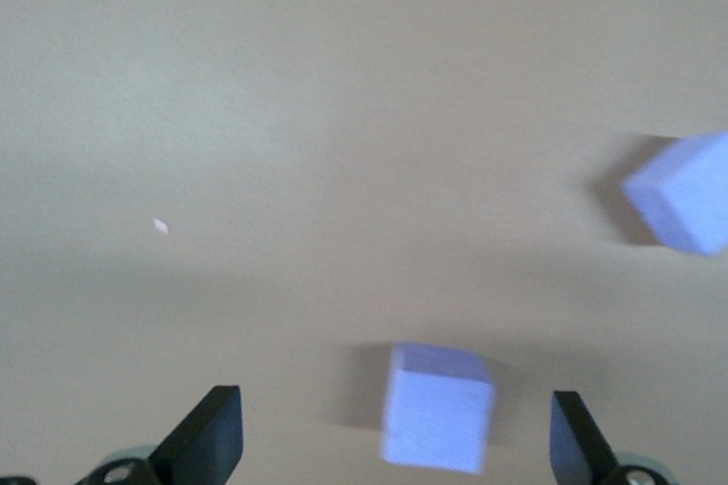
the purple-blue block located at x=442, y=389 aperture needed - 6.6 centimetres.
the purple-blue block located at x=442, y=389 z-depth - 32.9 centimetres.
